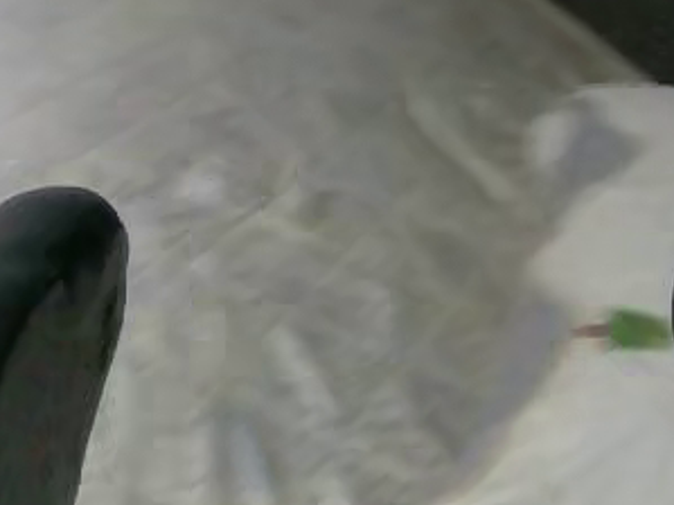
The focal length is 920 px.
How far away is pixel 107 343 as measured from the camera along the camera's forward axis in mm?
100

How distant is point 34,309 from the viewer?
0.076 metres

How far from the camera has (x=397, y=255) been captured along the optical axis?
0.796 m

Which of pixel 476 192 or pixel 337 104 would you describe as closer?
pixel 476 192

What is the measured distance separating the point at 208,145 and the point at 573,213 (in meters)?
0.390

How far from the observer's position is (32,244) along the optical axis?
0.084 m

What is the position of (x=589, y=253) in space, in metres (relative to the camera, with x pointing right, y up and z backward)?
(0.167, -0.001, -0.605)

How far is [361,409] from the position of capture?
64.9 centimetres

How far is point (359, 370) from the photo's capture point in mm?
679

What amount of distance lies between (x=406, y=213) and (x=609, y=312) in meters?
0.324

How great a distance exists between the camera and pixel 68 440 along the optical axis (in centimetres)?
8.8

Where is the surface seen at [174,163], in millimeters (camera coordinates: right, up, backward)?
(-153, 84, -868)

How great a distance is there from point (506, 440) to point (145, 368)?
0.273 metres

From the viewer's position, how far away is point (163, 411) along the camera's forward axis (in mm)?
626

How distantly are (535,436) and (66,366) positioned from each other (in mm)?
443

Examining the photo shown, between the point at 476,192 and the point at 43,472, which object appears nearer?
the point at 43,472

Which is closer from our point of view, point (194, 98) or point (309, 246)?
point (309, 246)
